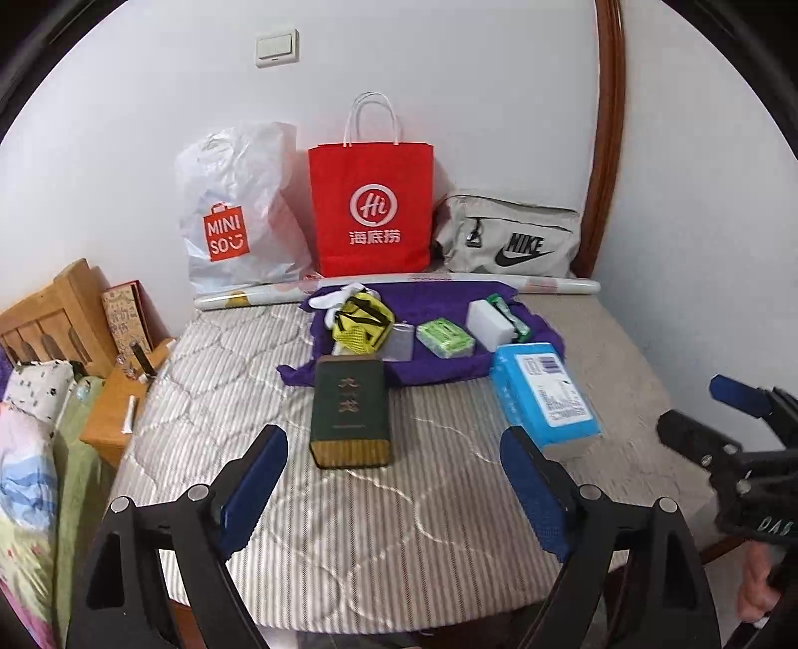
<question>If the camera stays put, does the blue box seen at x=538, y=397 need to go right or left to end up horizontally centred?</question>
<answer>left</answer>
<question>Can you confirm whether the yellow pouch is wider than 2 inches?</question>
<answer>yes</answer>
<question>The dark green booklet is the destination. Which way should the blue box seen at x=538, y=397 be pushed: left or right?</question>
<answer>left</answer>
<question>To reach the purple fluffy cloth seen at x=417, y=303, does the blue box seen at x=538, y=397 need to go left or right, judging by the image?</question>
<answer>left</answer>
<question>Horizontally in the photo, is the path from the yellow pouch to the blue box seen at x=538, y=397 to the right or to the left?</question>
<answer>right</answer>
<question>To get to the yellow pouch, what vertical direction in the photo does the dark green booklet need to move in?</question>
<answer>up</answer>
